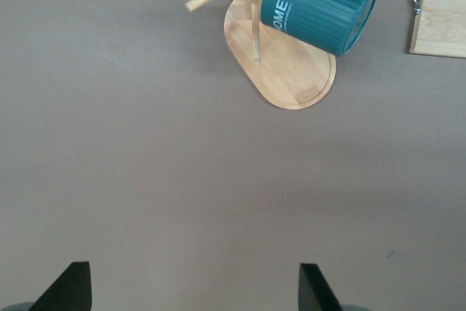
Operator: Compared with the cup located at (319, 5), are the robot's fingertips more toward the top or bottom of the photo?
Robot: bottom
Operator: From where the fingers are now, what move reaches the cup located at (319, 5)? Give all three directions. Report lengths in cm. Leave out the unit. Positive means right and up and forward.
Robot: [11.1, 18.9, 20.0]
